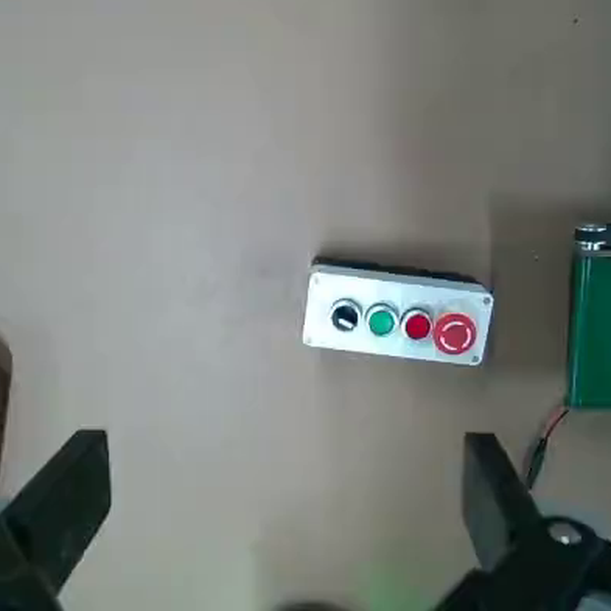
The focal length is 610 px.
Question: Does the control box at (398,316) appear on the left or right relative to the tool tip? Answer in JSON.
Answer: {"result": "right"}

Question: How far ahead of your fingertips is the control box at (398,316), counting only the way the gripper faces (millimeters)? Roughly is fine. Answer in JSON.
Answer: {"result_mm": 396}

